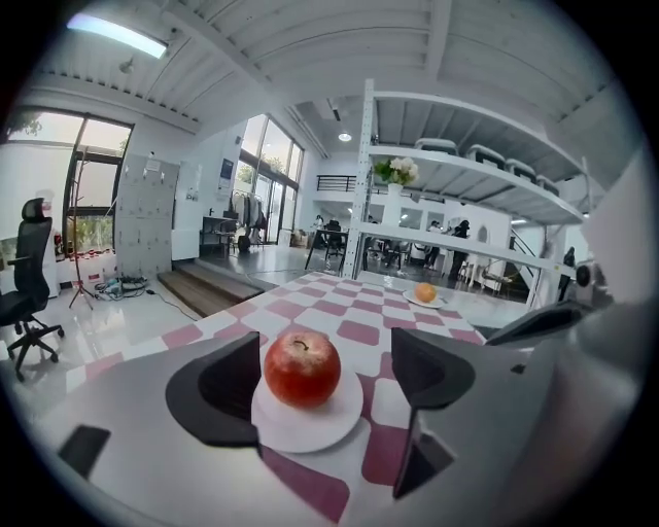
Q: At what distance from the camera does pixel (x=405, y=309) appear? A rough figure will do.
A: approximately 43 centimetres
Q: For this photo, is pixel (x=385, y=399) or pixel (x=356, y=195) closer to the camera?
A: pixel (x=385, y=399)
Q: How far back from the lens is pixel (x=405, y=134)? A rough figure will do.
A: approximately 101 centimetres
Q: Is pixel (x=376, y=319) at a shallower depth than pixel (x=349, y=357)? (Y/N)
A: N
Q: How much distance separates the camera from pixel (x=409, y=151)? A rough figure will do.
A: approximately 66 centimetres
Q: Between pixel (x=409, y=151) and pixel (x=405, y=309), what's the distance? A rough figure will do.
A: approximately 77 centimetres
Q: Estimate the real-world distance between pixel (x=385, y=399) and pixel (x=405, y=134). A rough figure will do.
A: approximately 159 centimetres
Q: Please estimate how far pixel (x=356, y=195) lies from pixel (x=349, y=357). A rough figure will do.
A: approximately 74 centimetres
